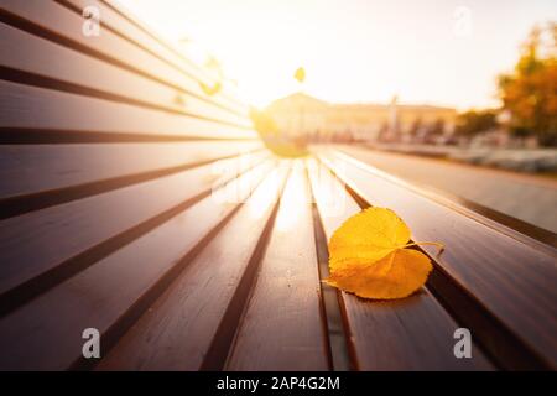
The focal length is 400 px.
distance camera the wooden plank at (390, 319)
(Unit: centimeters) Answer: It's roughly 34.3 cm from the lens.
